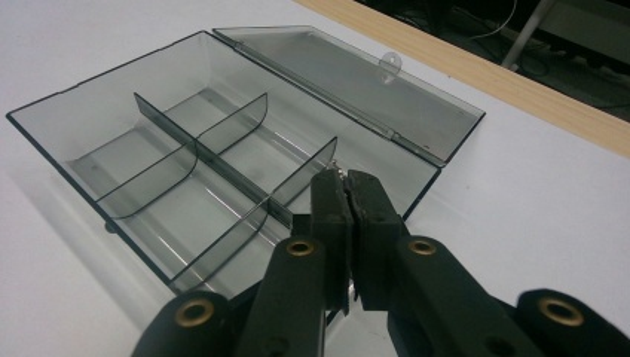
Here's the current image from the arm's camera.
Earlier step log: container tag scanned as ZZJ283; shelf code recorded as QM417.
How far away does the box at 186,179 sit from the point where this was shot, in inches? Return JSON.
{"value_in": 7.7}
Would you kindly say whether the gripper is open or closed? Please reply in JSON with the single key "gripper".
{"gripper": "closed"}
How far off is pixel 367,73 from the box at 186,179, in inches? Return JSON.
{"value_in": 7.1}
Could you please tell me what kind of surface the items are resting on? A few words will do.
A white tabletop
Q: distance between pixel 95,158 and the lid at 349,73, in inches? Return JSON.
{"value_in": 8.0}
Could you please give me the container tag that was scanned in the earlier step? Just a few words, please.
ZZJ283
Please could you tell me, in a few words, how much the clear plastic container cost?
Can't tell from the photo
